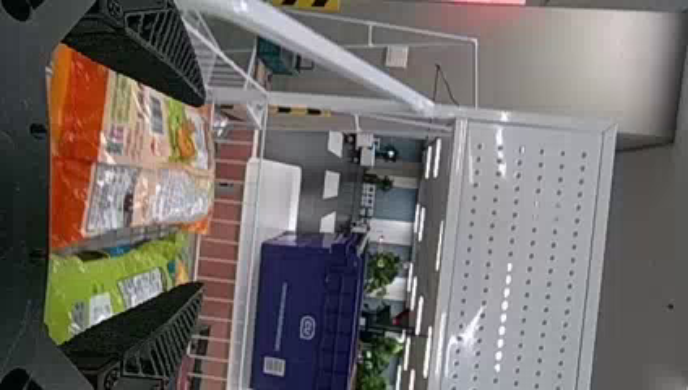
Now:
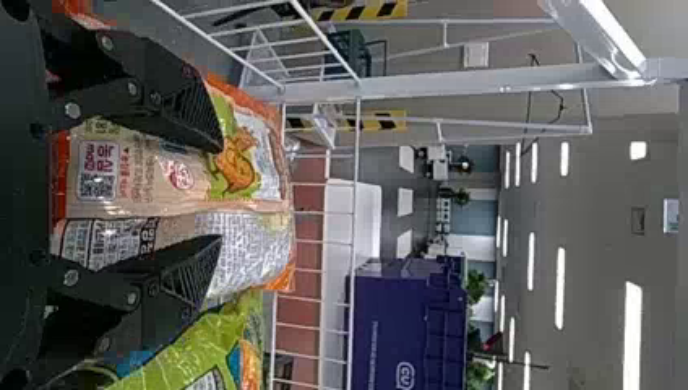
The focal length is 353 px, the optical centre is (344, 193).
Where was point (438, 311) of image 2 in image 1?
[337, 273]
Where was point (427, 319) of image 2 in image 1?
[328, 280]
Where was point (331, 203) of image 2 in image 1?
[250, 180]
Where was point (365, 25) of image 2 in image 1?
[303, 16]
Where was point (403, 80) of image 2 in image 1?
[296, 96]
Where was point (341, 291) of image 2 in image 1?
[257, 257]
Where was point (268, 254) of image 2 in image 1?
[196, 203]
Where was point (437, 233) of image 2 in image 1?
[360, 216]
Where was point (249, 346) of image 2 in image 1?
[180, 264]
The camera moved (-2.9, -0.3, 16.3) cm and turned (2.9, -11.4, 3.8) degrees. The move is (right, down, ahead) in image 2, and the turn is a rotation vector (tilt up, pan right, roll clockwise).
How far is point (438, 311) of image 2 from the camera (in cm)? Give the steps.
Same point in image 1: (337, 273)
Lens distortion: small
Without the rotation = (337, 273) rotated by (-2.9, 11.4, -3.8) degrees = (414, 292)
Shift in x = 414 - 438 = -24 px
Pixels from centre = 414 - 344 = 70 px
Depth = (focal length * move right - pixels from centre * move ahead) / shift = (353 * (-2.9) - 70 * 16.3) / (-24) = (-1023.7 - 1141) / (-24) = -2164.7 / (-24) = 90.2 cm
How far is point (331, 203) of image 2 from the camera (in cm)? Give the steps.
Same point in image 1: (250, 180)
Lens distortion: small
Without the rotation = (250, 180) rotated by (-2.9, 11.4, -3.8) degrees = (322, 202)
Shift in x = 322 - 331 = -9 px, too small to triangulate
Depth by eye: about 91.3 cm
